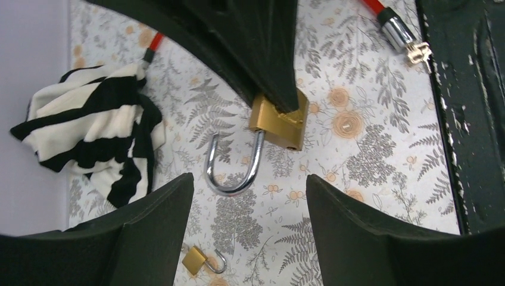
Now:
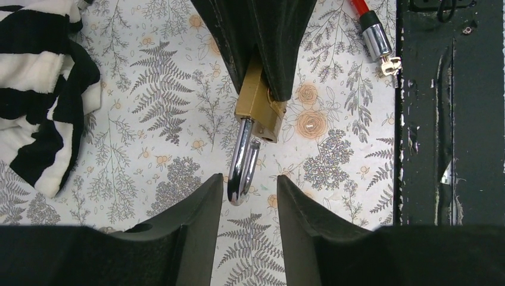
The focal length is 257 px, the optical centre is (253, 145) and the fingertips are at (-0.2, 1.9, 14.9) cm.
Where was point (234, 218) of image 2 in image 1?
[288, 224]
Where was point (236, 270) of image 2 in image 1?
[296, 274]
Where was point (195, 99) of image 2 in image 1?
[239, 121]
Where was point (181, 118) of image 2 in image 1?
[229, 140]
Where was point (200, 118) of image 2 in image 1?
[246, 136]
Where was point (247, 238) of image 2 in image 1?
[303, 242]
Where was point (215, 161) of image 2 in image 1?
[264, 173]
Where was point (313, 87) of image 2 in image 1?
[343, 90]
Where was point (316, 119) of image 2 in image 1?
[351, 119]
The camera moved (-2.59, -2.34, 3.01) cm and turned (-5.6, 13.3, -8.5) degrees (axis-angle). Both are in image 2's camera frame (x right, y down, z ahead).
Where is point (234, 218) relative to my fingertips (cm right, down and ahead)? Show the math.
Match in image 1: (288, 224)
Lens distortion: small
With the camera's turn undone = (288, 224) rotated by (5.6, -13.3, 8.5) degrees = (218, 197)
Disparity in y = 197 − 218 = -21 px
Pixels from centre = 197 − 145 = 52 px
Depth = (focal length × move down − pixels from centre × move ahead) / disparity = (257 × (-2.34) − 52 × 3.01) / (-21) = (-601.38 − 156.52) / (-21) = -757.9 / (-21) = 36.1 cm
Right of the camera = (x − centre x) × depth / focal length = (234 − 253) × 36.1 / 257 = -2.7 cm
Down from the camera = (y − centre y) × depth / focal length = (218 − 145) × 36.1 / 257 = 10.3 cm
From the fingertips = (right, down, depth) − fingertips = (-2.7, 10.3, 36.1) − (-0.2, 1.9, 14.9) = (-2.5, 8.4, 21.2) cm
Between the fingers? no
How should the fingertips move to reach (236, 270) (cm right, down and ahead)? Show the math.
Match in image 1: (296, 274)
Lens distortion: small
With the camera's turn undone = (296, 274) rotated by (5.6, -13.3, 8.5) degrees = (219, 244)
Disparity in y = 244 − 270 = -26 px
Pixels from centre = 244 − 145 = 99 px
Depth = (focal length × move down − pixels from centre × move ahead) / disparity = (257 × (-2.34) − 99 × 3.01) / (-26) = (-601.38 − 297.99) / (-26) = -899.37 / (-26) = 34.6 cm
Right of the camera = (x − centre x) × depth / focal length = (236 − 253) × 34.6 / 257 = -2.3 cm
Down from the camera = (y − centre y) × depth / focal length = (270 − 145) × 34.6 / 257 = 16.8 cm
From the fingertips = (right, down, depth) − fingertips = (-2.3, 16.8, 34.6) − (-0.2, 1.9, 14.9) = (-2.1, 14.9, 19.7) cm
Between the fingers? no
